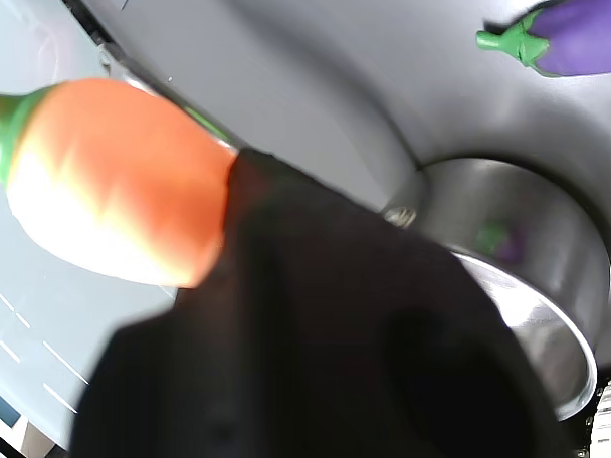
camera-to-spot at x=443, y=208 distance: 23.8 centimeters
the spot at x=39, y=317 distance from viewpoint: 38.4 centimeters
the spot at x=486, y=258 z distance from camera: 19.7 centimeters
